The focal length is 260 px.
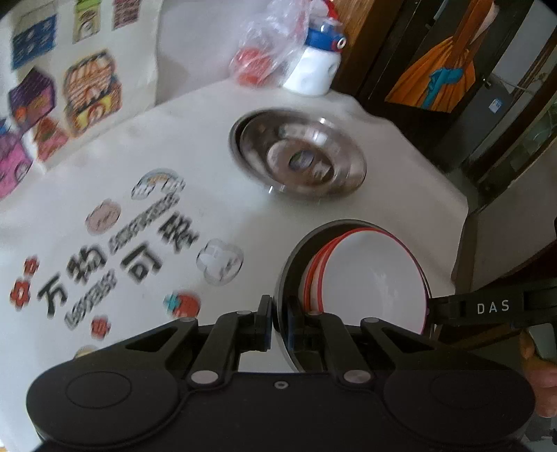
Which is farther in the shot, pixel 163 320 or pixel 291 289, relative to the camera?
pixel 163 320

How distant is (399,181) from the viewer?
0.370m

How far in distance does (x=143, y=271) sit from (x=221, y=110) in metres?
0.263

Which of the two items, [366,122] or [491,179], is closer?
[366,122]

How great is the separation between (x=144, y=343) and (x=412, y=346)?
9.2 centimetres

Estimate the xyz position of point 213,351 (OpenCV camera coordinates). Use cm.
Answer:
(-2.0, 3.4, 7.2)

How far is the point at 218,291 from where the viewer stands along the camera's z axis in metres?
0.221

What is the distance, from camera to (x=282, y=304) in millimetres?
133

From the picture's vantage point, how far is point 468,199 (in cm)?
161.2

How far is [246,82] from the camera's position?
0.383m

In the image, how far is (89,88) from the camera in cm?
21.0

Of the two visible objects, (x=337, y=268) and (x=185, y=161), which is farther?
(x=185, y=161)

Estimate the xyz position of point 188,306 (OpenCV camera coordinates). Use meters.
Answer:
(-0.079, 0.057, 0.206)

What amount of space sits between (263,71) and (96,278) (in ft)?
1.230

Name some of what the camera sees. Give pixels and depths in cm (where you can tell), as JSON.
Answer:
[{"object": "blue cap", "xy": [322, 40], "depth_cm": 33.0}, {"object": "steel bowl", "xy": [284, 278]}, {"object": "white cloth", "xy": [87, 194], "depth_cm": 22.6}, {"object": "steel plate", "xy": [299, 156], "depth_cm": 32.2}]

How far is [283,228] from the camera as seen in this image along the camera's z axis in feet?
0.893

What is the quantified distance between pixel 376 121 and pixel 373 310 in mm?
413

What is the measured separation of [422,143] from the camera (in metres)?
1.167
